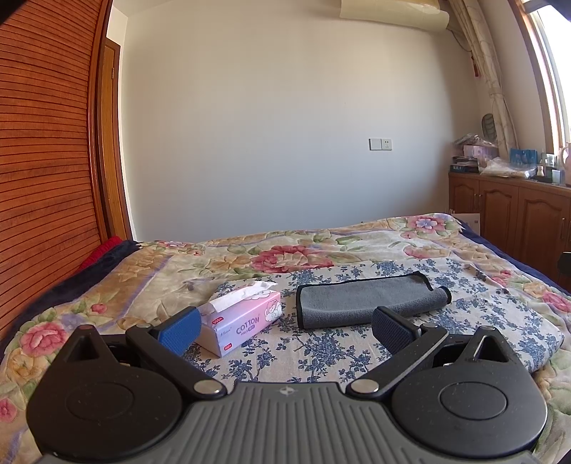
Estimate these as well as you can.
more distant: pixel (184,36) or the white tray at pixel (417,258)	white tray not visible
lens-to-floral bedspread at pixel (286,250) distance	96 centimeters
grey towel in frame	Y
